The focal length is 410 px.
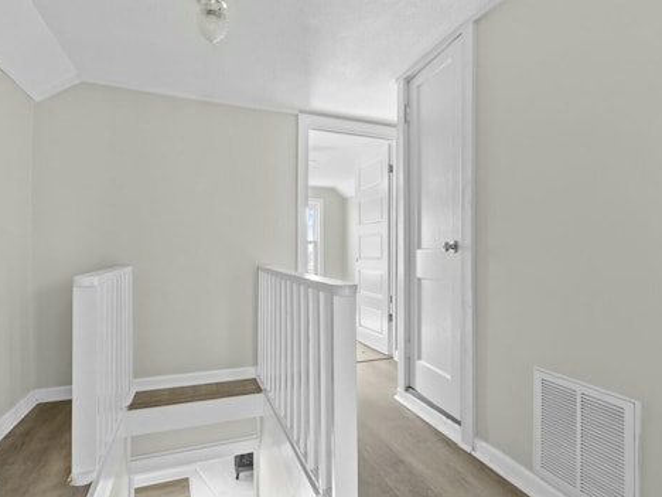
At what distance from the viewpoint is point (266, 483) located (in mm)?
2805

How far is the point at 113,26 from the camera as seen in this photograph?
227 centimetres

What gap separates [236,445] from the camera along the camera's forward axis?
283cm

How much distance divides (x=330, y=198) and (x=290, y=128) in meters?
2.83

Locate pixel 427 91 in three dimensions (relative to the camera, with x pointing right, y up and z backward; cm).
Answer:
(59, 95, -244)

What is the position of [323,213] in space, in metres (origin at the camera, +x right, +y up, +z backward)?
(-0.08, 0.52, -6.09)

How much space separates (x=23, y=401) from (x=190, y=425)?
37.4 inches

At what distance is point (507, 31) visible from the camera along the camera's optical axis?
1773mm

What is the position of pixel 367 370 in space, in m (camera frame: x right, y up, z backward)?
(0.32, -1.02, -3.40)

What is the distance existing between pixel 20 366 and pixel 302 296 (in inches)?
74.7

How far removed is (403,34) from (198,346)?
247cm

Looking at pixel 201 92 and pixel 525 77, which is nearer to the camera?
pixel 525 77

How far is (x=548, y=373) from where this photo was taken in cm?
152

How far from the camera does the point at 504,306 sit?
177cm

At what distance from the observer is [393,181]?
3.73m

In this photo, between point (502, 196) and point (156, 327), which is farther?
point (156, 327)

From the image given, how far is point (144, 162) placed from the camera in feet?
9.92

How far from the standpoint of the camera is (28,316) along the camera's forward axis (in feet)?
9.07

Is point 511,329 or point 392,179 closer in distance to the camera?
point 511,329

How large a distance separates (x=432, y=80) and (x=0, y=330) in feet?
9.00

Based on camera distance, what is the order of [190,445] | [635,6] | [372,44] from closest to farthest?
[635,6]
[372,44]
[190,445]

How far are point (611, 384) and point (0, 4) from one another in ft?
9.56

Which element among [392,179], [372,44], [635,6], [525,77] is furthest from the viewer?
[392,179]
